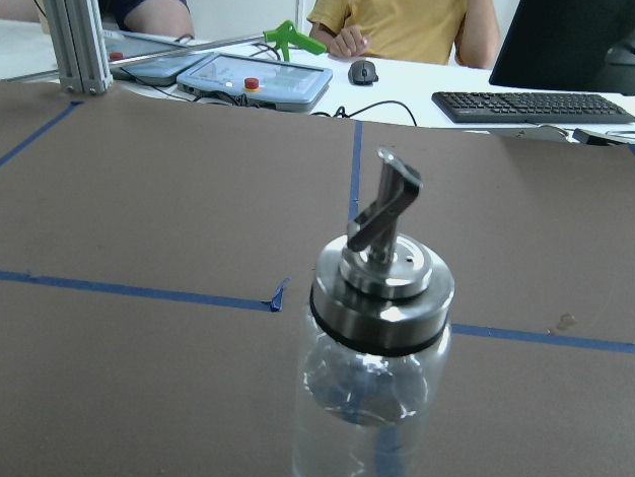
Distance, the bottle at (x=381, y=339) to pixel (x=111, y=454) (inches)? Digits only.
8.1
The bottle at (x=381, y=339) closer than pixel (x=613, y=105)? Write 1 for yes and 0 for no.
1
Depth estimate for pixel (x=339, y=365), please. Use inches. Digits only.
6.7
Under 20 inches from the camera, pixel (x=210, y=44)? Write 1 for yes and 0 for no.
0
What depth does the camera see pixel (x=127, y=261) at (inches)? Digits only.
16.1
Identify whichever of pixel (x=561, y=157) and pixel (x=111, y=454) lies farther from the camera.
pixel (x=561, y=157)
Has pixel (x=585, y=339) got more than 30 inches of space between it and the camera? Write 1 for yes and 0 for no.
0
